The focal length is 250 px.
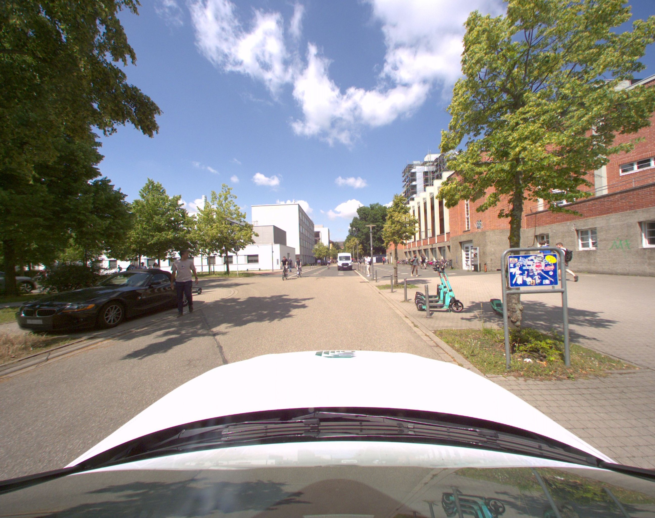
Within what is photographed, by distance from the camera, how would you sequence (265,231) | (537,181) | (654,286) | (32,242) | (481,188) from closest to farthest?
(537,181), (481,188), (654,286), (32,242), (265,231)

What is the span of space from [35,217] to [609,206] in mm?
27485

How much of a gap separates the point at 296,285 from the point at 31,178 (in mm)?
10562

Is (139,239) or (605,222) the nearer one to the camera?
(605,222)

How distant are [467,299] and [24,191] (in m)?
18.9

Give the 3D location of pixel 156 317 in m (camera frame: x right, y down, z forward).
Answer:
(-4.75, 1.59, 6.61)

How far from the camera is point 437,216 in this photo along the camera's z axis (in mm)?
32736

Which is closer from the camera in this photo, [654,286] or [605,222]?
[654,286]

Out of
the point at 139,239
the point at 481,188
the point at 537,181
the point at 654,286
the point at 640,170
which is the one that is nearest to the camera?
the point at 537,181

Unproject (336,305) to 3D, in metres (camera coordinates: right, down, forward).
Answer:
(0.14, 1.55, 7.96)

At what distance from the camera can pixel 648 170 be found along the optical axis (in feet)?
44.0

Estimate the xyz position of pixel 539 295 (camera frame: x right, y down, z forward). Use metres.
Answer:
(6.70, 1.21, 7.90)

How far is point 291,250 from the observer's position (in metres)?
53.9

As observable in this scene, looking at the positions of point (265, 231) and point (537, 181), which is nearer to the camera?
point (537, 181)

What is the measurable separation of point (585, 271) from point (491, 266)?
5087mm

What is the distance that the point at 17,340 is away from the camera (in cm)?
427

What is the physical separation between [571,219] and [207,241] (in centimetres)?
2597

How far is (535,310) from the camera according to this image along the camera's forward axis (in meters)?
6.12

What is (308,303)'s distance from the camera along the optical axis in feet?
27.3

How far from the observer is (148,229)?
2252cm

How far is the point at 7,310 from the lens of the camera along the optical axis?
7817 millimetres

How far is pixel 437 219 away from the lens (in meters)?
32.7

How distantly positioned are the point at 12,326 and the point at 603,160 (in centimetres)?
989
